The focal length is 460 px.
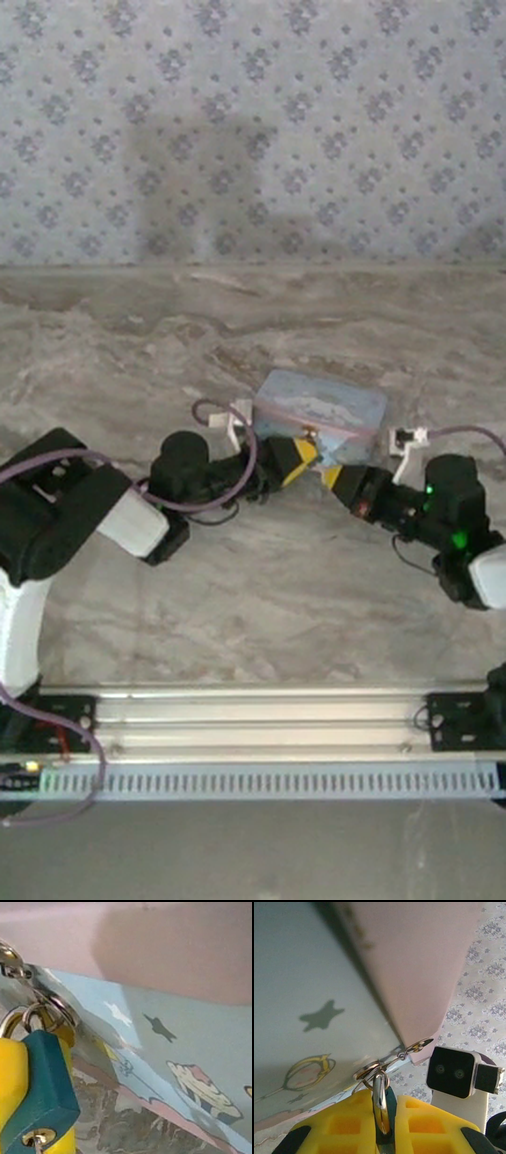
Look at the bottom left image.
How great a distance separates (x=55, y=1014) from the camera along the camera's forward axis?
0.116m

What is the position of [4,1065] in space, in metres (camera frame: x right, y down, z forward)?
(-0.029, 0.009, 0.106)

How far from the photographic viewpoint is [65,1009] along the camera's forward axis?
11.3 cm

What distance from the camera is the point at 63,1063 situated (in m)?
0.108

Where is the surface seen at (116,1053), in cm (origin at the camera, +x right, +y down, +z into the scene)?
(-0.3, 0.6, 11.3)

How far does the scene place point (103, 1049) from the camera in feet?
0.389

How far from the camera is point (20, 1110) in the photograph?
105 millimetres

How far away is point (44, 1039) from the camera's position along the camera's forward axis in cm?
11.0

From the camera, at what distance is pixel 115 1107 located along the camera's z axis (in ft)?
0.805

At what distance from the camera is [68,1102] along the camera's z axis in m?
0.102

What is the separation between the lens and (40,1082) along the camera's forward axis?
0.104 m
